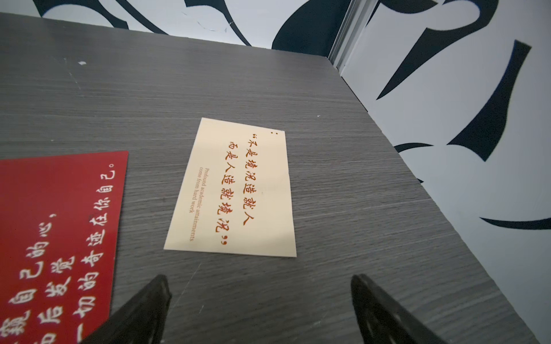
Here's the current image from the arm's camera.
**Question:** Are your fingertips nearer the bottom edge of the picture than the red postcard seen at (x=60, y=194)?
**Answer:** yes

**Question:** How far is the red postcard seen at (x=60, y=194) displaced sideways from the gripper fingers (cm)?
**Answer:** left by 15.5cm

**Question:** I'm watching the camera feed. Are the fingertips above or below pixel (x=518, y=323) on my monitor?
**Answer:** above

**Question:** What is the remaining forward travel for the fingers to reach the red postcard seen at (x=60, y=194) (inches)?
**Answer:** approximately 2.3in

